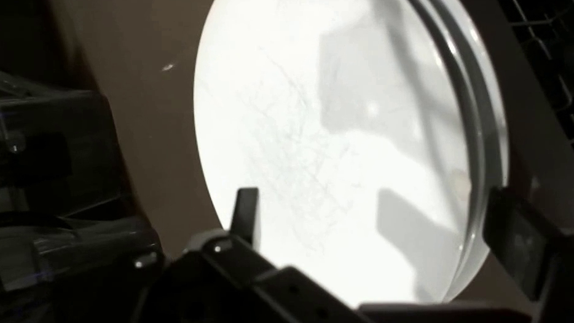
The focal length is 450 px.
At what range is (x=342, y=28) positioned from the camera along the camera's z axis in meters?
0.192

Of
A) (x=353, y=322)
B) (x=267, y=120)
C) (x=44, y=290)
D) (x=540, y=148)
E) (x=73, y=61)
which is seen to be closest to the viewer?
(x=353, y=322)

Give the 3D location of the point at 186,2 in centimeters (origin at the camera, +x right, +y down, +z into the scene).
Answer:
(-7.9, -12.5, 35.6)

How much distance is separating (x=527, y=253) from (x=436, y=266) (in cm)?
5.3

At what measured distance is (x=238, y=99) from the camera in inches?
10.49

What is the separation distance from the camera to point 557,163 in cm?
19.0

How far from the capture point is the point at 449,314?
0.307 ft

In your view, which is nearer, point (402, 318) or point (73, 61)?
point (402, 318)

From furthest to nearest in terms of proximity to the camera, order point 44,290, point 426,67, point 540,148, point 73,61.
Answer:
point 73,61, point 44,290, point 540,148, point 426,67

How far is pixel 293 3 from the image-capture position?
211 mm

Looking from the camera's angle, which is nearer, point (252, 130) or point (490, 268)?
point (490, 268)

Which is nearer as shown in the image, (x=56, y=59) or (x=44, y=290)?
(x=44, y=290)

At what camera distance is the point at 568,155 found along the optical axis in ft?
0.631

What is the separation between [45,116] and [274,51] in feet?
1.406

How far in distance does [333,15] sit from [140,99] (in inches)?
13.45

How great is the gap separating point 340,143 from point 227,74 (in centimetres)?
9.5

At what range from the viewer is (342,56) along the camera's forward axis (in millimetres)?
196

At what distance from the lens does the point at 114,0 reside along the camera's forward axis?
482 millimetres

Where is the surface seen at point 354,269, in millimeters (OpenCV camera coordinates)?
(33, 52, 217)

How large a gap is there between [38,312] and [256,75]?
411 mm

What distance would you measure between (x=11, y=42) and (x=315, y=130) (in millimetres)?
677

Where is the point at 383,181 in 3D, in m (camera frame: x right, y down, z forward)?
(0.042, 0.009, 0.194)

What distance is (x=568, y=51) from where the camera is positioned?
0.367m
